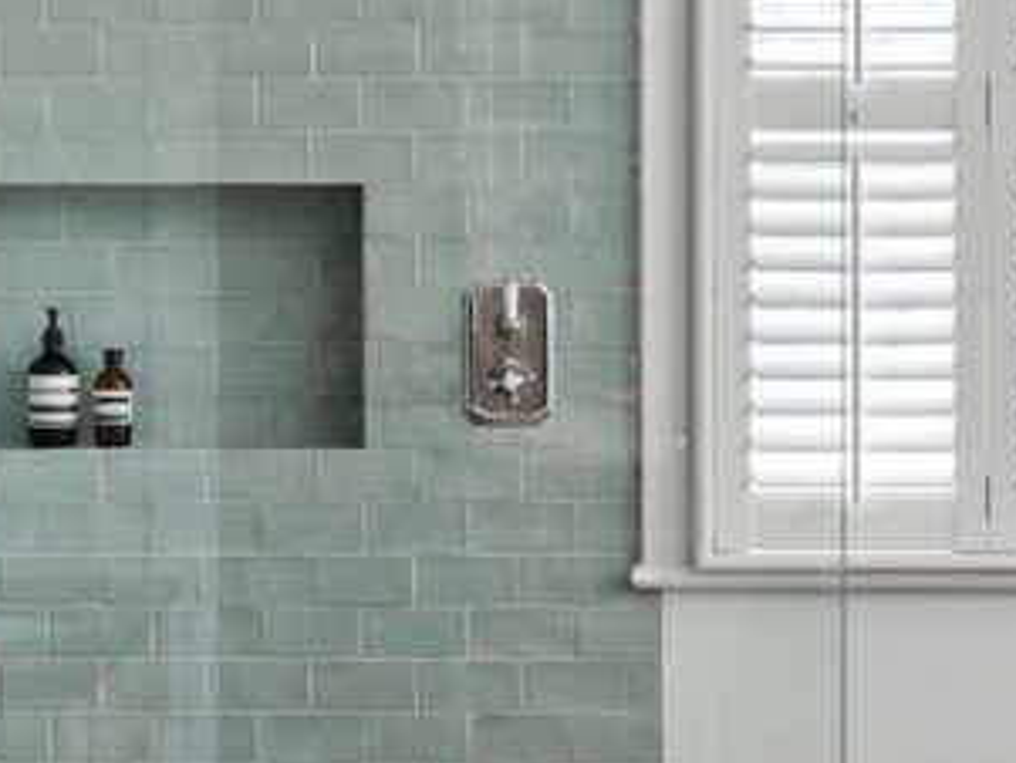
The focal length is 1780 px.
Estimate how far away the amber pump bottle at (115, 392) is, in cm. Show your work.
Endpoints: (113, 348), (113, 448)
Actual size ≈ 10.0 cm
Apparent size = 448 - 348 = 100 px
Distance = focal length · actual size / apparent size = 1780 · 10.0 / 100 = 178.0 cm
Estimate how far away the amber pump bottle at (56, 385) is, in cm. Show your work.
Endpoints: (54, 306), (52, 448)
Actual size ≈ 14.0 cm
Apparent size = √((54 - 52)² + (448 - 306)²) = 142 px
Distance = focal length · actual size / apparent size = 1780 · 14.0 / 142 = 175.5 cm
